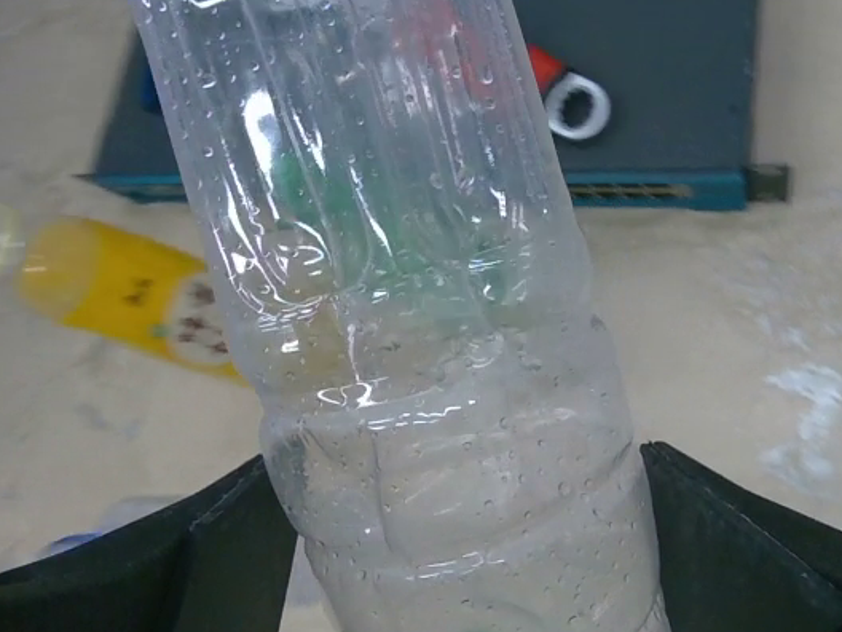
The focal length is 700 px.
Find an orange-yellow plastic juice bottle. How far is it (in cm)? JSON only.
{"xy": [112, 284], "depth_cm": 28.0}
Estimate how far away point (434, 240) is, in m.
0.10
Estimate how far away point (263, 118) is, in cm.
9.6
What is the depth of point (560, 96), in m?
0.34
